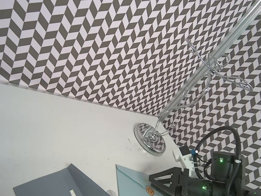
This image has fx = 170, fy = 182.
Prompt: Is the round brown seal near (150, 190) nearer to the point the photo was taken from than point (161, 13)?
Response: Yes.

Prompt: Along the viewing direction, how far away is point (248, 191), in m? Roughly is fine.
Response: 0.36 metres.

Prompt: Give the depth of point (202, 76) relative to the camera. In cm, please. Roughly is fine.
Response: 85 centimetres.

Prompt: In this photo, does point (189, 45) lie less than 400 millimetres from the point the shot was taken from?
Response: No.

